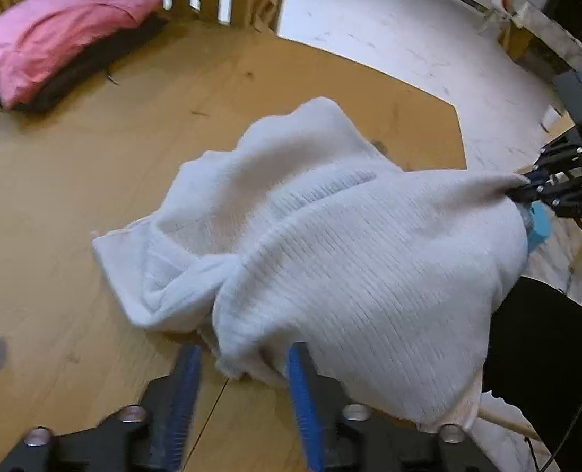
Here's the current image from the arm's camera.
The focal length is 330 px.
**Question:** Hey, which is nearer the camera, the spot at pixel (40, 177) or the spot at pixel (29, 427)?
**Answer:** spot at pixel (29, 427)

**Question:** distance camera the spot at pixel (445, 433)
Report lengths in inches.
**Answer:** 2.6

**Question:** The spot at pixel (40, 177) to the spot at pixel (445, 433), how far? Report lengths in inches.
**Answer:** 13.5

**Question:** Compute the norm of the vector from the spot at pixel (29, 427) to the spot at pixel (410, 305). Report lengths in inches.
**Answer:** 10.4

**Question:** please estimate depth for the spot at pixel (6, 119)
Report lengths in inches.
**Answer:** 10.3

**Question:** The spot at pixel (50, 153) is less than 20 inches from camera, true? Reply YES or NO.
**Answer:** YES

